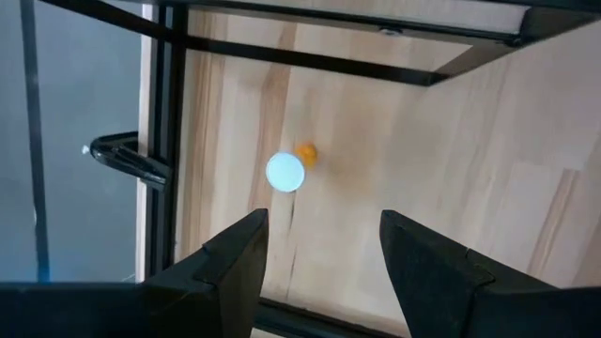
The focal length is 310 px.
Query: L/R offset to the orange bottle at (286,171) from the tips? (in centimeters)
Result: Probably 2.1 cm left.
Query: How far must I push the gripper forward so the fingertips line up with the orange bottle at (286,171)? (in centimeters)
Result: Roughly 8.8 cm.
